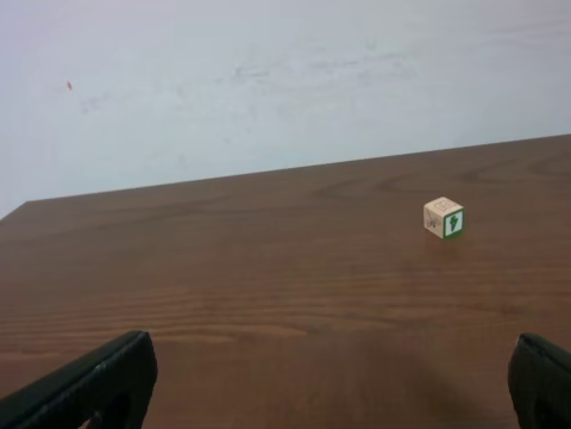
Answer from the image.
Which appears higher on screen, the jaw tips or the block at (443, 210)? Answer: the block at (443, 210)
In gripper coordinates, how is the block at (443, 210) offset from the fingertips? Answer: right 0.118 m, down 0.100 m and forward 0.290 m
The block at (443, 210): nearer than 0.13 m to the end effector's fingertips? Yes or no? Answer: no
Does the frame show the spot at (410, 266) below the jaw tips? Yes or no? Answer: no
